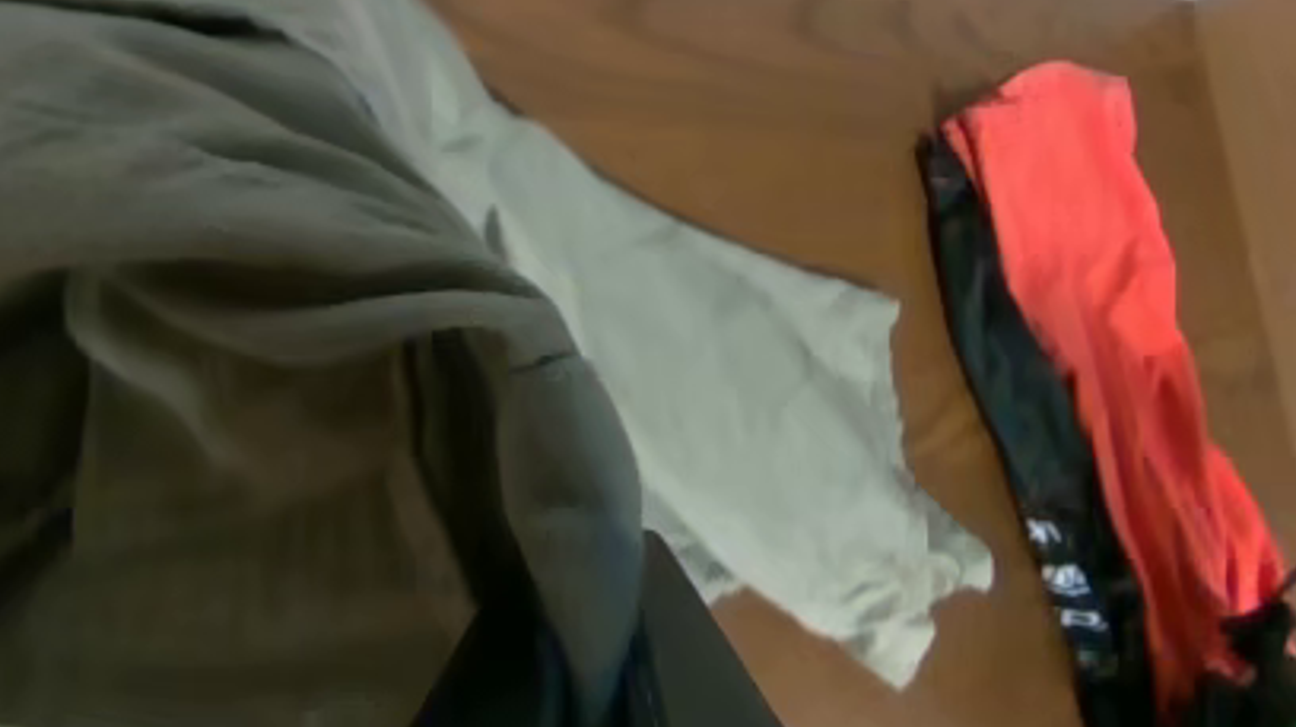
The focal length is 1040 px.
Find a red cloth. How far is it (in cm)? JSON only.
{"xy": [1046, 138], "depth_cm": 69.5}
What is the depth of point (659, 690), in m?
0.07
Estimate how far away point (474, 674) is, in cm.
6.8
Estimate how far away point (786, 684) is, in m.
0.49
